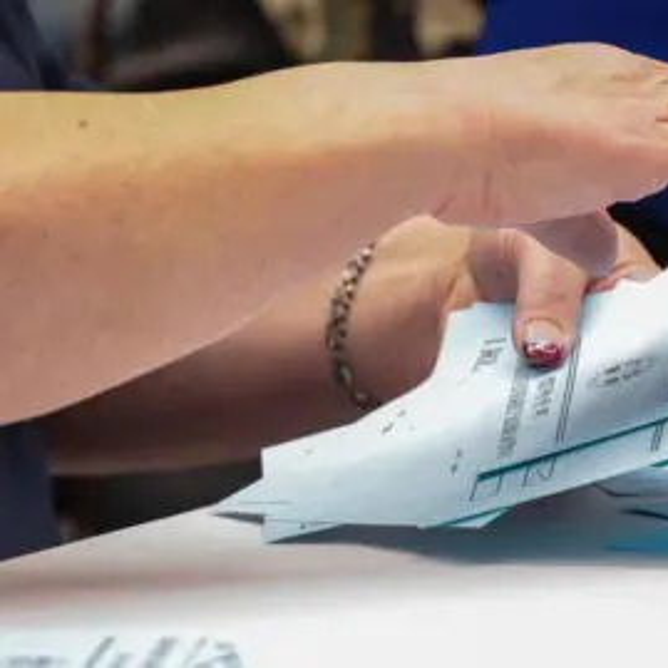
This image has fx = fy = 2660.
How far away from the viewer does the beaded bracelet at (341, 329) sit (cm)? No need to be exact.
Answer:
about 98 centimeters
